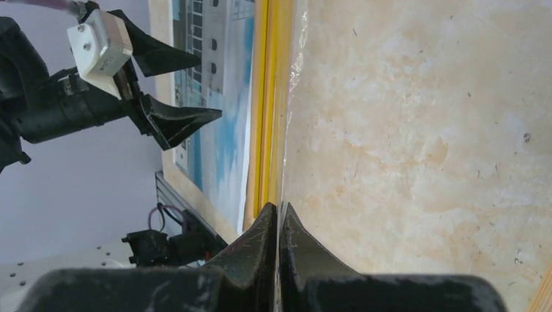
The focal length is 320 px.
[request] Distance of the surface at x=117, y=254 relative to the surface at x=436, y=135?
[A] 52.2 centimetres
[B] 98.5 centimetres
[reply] A
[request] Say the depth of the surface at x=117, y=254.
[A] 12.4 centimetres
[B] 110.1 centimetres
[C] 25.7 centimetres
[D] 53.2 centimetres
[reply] D
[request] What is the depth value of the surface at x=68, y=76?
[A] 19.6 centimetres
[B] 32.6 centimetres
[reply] B
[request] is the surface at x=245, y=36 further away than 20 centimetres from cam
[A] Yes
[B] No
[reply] A
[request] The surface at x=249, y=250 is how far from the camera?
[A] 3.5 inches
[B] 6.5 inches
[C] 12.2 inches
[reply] A
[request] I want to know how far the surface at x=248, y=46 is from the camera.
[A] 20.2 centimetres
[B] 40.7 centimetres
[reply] B
